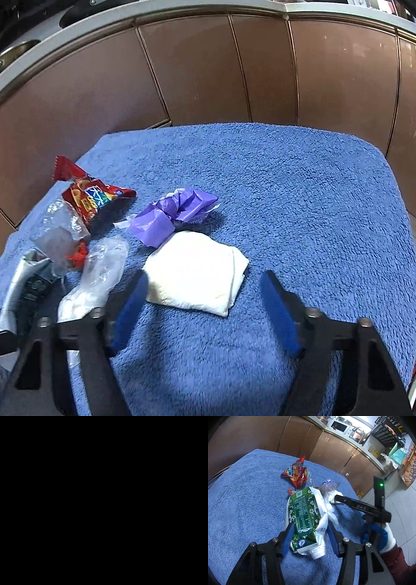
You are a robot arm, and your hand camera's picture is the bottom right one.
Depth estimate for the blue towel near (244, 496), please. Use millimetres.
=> 141mm.
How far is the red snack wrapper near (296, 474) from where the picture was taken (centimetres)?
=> 21.8cm.
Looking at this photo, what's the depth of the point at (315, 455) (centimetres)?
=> 90.9cm.
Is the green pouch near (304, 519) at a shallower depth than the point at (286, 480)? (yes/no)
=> Yes.
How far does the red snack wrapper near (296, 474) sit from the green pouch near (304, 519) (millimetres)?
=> 149mm.
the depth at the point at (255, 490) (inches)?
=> 6.4in.
